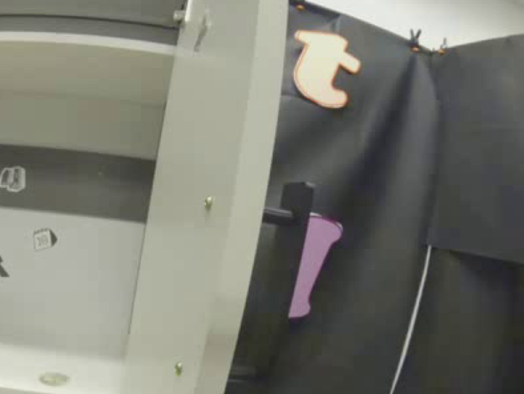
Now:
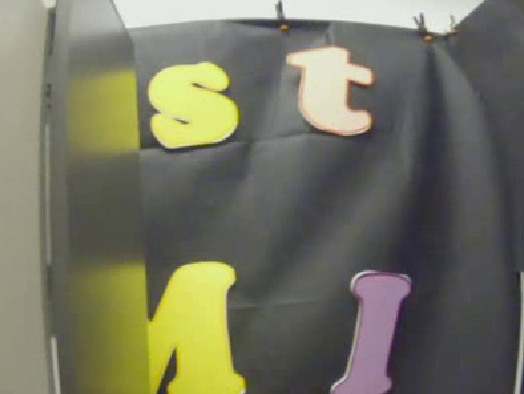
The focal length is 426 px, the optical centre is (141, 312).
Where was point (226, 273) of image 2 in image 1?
hidden
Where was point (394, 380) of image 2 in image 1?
[312, 306]
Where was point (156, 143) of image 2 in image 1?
hidden
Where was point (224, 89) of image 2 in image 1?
hidden
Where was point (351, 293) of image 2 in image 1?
[300, 230]
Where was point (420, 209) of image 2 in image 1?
[364, 178]
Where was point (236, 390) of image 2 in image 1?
hidden
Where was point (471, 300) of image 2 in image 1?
[387, 256]
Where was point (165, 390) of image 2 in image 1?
hidden
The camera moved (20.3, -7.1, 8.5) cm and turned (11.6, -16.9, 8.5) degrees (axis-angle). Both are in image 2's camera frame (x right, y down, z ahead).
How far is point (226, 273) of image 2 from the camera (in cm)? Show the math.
Same point in image 1: hidden, so can't triangulate
Depth ≈ 83.1 cm
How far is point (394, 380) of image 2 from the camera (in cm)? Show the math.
Same point in image 1: (312, 306)
Lens distortion: too large to triangulate
Depth ≈ 75.8 cm
